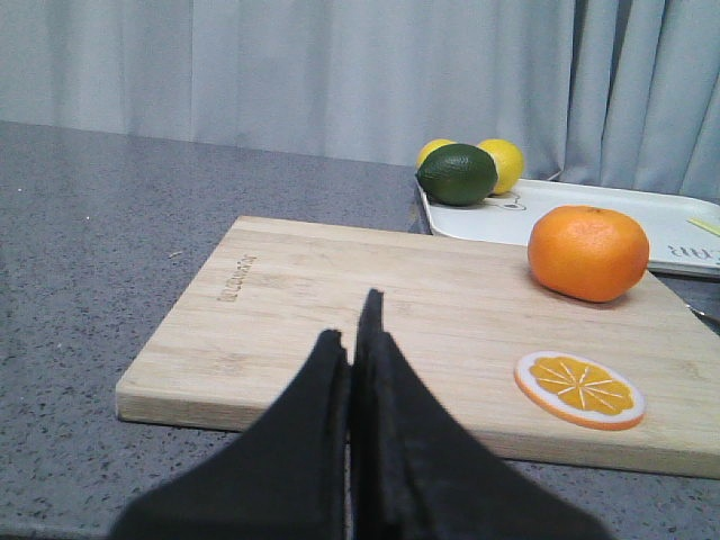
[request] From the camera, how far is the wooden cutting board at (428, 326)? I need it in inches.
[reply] 12.3
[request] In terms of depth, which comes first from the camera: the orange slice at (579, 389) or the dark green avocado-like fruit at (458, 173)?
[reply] orange slice
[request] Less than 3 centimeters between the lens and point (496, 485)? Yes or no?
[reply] No
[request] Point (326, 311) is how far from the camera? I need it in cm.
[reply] 31.6
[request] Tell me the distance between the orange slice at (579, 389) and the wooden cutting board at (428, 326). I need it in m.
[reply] 0.085
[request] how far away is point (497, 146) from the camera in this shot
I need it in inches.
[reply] 25.7
